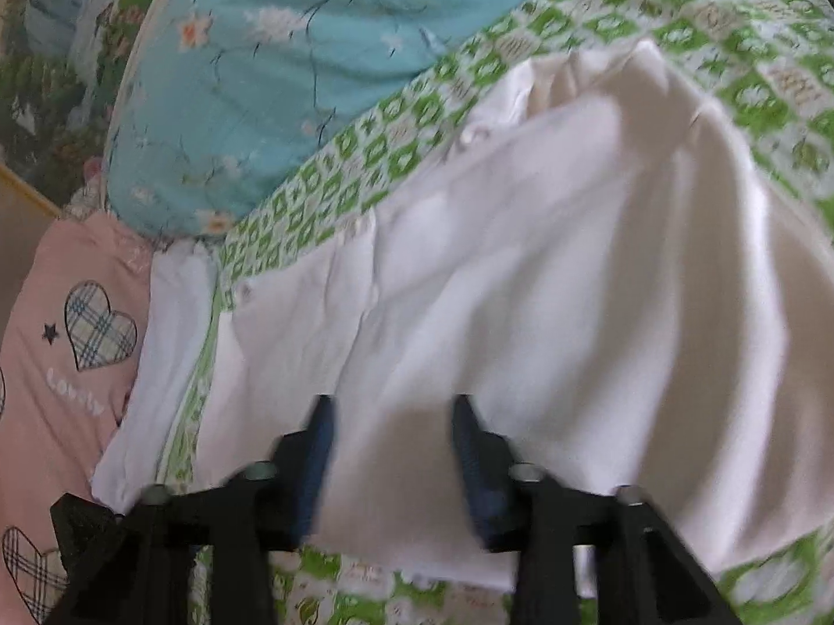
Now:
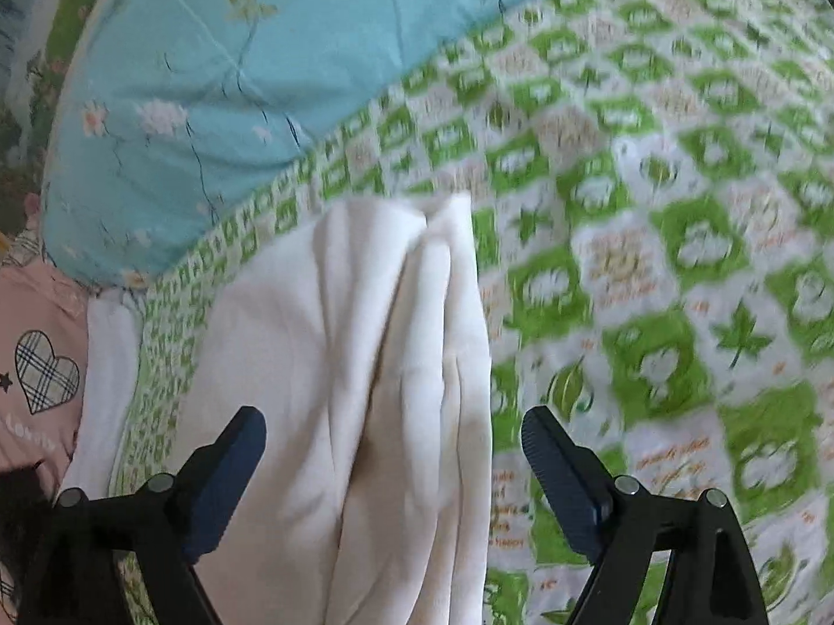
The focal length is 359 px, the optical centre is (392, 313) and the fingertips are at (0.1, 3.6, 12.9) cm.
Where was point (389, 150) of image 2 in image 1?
[549, 38]
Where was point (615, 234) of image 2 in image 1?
[781, 67]
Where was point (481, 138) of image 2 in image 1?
[640, 22]
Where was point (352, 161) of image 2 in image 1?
[507, 52]
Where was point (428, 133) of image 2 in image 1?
[588, 22]
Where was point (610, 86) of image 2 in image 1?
out of view
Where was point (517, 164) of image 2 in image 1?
[682, 36]
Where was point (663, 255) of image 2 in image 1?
[816, 79]
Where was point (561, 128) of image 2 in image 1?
[708, 14]
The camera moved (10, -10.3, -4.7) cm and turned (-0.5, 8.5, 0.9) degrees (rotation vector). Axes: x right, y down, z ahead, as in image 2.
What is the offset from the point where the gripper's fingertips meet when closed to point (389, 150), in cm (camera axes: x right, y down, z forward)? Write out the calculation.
In image 1: (549, 38)
Lens distortion: too large to triangulate
Depth ≈ 27.8 cm
Right of the camera ≈ -0.2 cm
Down from the camera ≈ -13.6 cm
Offset = (right, down, depth) - fingertips = (-0.2, -13.6, 27.8) - (0.1, 3.6, 12.9) = (-0.3, -17.2, 14.9) cm
Between the fingers? no
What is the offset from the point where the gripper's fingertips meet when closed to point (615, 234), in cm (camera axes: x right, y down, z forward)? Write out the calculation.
In image 1: (781, 67)
Lens distortion: too large to triangulate
Depth ≈ 13.8 cm
Right of the camera ≈ 10.2 cm
Down from the camera ≈ -3.6 cm
Offset = (right, down, depth) - fingertips = (10.2, -3.6, 13.8) - (0.1, 3.6, 12.9) = (10.1, -7.2, 0.9) cm
Between the fingers? no
